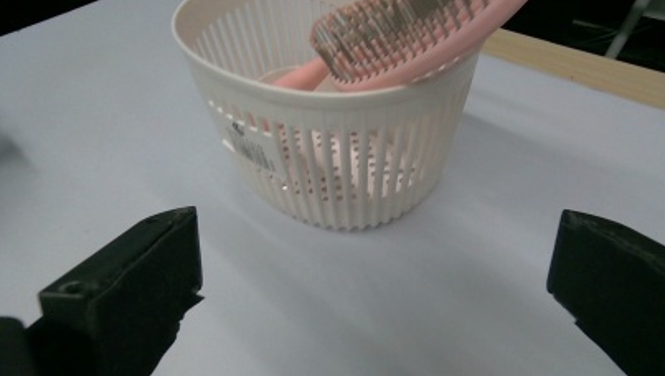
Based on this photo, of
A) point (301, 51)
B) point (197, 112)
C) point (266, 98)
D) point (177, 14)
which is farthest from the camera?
point (197, 112)

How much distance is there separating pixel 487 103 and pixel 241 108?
207 millimetres

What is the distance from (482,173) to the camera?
0.233 metres

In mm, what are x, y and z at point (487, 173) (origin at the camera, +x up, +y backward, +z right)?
(9, -233, 102)

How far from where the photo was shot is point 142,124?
29.2cm

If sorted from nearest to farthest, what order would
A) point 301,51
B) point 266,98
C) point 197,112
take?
1. point 266,98
2. point 301,51
3. point 197,112

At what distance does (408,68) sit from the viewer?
0.440 ft

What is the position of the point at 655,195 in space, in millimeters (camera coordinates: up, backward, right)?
(-5, -215, 198)

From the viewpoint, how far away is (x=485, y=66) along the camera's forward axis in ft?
1.035

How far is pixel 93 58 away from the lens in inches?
14.51

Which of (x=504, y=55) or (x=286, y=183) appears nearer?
(x=286, y=183)

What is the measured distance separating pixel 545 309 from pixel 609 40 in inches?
73.26

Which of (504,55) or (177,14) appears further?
(504,55)

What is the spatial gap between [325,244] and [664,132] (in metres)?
0.253

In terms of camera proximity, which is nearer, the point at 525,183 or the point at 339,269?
the point at 339,269

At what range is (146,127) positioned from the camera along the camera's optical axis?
289 mm

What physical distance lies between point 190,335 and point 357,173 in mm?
117

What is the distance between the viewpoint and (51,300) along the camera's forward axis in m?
0.053

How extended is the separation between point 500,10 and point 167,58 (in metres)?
0.333

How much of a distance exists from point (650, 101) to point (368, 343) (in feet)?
1.079

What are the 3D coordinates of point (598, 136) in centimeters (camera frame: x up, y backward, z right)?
(3.7, -25.2, 19.0)

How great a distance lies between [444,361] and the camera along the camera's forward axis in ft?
0.534

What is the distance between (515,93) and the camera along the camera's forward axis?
288mm
